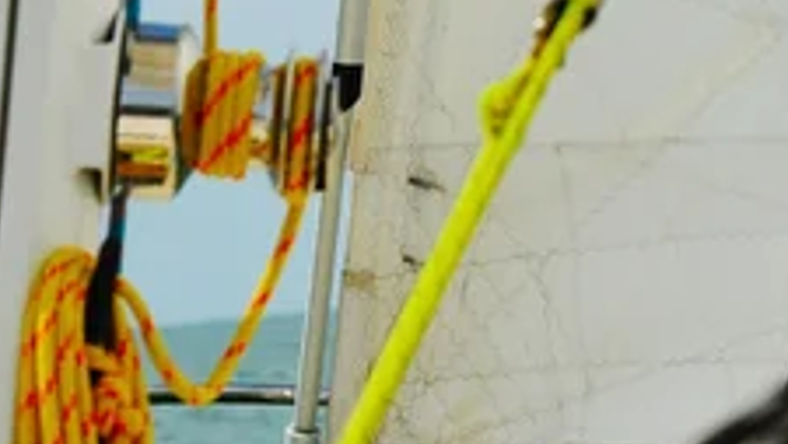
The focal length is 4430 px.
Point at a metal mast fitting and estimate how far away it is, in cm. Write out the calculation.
Location: (211, 117)
Edges: (117, 113), (330, 120)
Apparent size = √((330 - 117)² + (120 - 113)²) = 213 px
Real size ≈ 14.2 cm
Depth = focal length · real size / apparent size = 4430 · 14.2 / 213 = 295.3 cm
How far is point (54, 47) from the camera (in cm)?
288.5
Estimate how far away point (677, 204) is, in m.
3.585
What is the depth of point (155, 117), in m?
2.927
